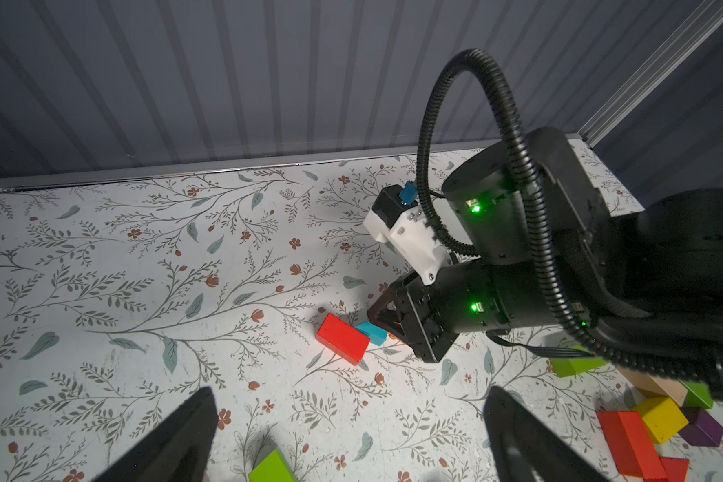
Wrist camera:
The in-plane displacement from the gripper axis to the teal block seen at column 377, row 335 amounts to 1.4 inches right and 5.9 inches down.
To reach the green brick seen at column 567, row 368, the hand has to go right.
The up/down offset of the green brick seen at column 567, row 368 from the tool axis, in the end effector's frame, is 8.1 inches down.
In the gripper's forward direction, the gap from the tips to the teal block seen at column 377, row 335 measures 7.2 inches.
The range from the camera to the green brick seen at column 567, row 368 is 13.9 inches.
